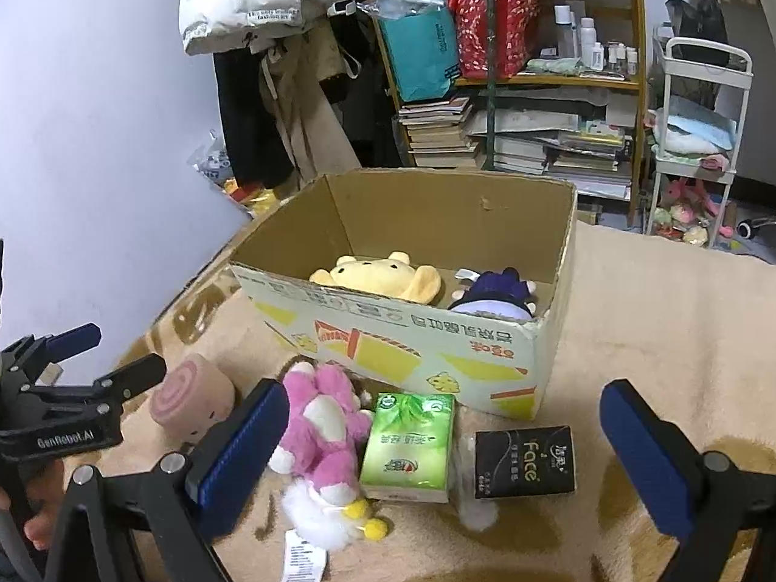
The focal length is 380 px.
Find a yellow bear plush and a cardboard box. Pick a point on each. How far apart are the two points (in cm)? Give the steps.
Yellow bear plush: pixel (379, 275), depth ~ 32.0 cm
Cardboard box: pixel (396, 345), depth ~ 23.4 cm
Gap in the image plane ~ 5.1 cm
Depth gap = 32.0 - 23.4 = 8.6 cm
Straight-line distance = sqrt(gap in the image plane**2 + depth gap**2) = sqrt(5.1**2 + 8.6**2) = 10.0 cm
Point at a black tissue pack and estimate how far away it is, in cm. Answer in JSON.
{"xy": [522, 462], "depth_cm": 21.3}
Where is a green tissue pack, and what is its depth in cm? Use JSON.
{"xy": [410, 446], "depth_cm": 21.3}
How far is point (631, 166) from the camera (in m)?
0.90
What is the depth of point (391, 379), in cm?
27.7
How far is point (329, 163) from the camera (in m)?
1.10
